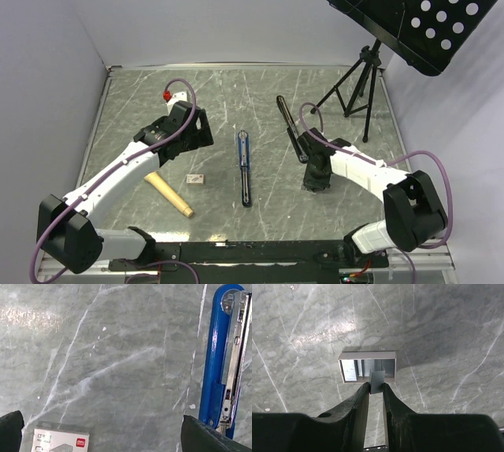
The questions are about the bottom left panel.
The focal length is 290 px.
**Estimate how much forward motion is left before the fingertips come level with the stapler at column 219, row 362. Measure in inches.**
The gripper's remaining advance to be level with the stapler at column 219, row 362 is 5.3 inches.

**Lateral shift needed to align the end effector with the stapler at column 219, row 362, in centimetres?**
The horizontal offset in the image from the tool tip to the stapler at column 219, row 362 is 11.7 centimetres to the right.

